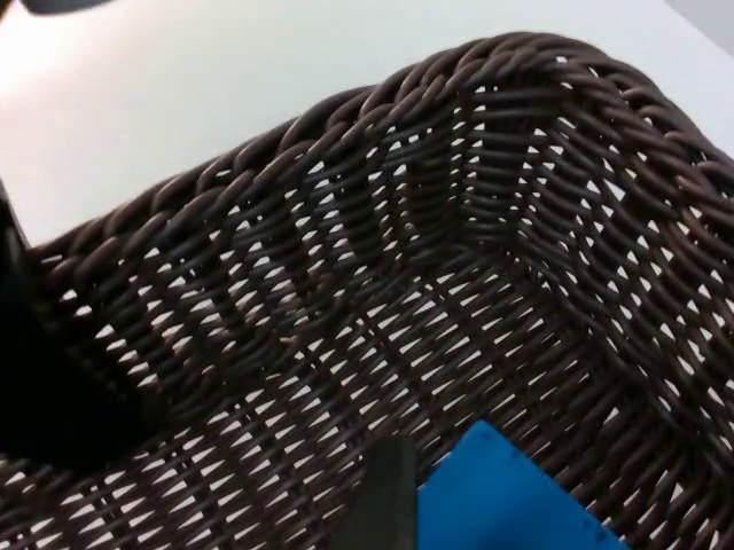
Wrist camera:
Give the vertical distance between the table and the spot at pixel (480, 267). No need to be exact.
57 mm
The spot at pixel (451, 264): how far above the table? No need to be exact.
62 mm
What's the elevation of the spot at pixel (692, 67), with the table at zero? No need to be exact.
0 mm
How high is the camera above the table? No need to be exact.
354 mm
